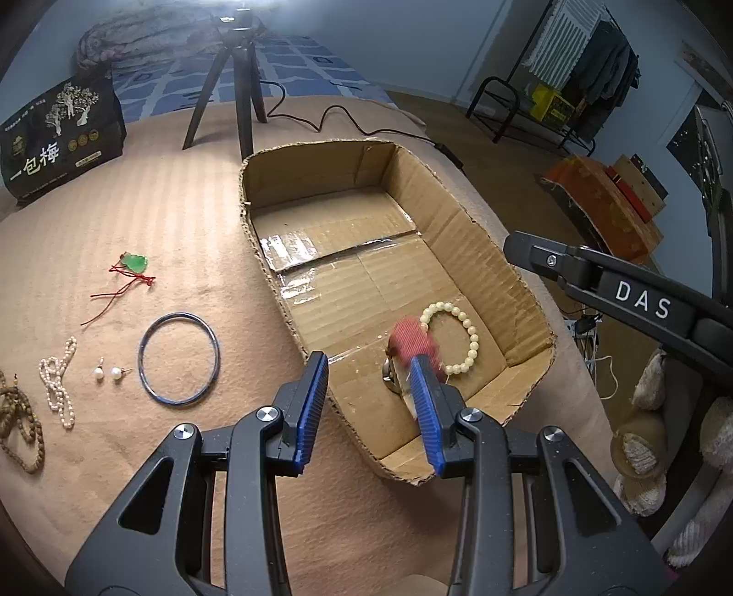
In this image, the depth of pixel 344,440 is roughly 0.175 m.
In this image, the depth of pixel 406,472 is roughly 0.129 m.
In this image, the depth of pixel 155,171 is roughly 0.249 m.
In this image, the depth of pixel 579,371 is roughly 0.268 m.
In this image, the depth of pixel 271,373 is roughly 0.185 m.
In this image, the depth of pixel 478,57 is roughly 1.288 m.
